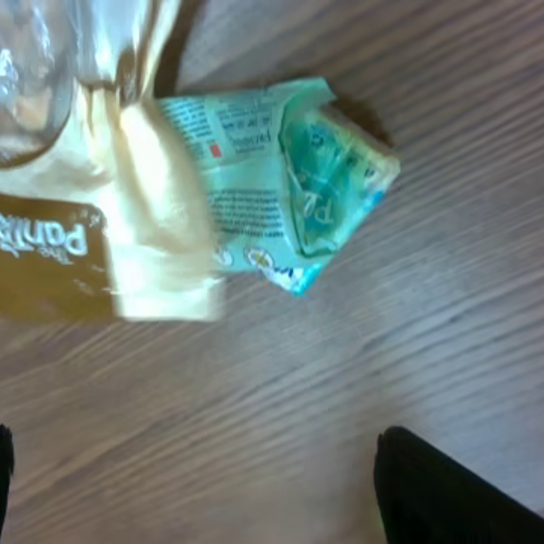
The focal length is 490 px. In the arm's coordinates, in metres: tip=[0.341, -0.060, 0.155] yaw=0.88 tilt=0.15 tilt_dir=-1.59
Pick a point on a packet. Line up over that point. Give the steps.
Packet: pixel (299, 173)
Going straight down, the gripper lands at: (239, 202)
Offset right in the image ~ 0.024 m
Offset up in the image ~ 0.013 m
Image right, in the arm's axes = (cos(yaw), sin(yaw)) = (cos(0.88), sin(0.88)) = (0.637, 0.771)
Image up, in the arm's axes = (-sin(yaw), cos(yaw)) = (-0.771, 0.637)
Move = offset right * image right + offset up * image up = 0.024 * (0.637, 0.771) + 0.013 * (-0.771, 0.637) = (0.005, 0.027) m
New position = tip + move = (0.341, -0.060) + (0.005, 0.027) = (0.346, -0.033) m
Length of the move = sqrt(0.005**2 + 0.027**2) = 0.027 m
Lined up before moving (within 0.02 m)? 0.027 >= 0.02, so no
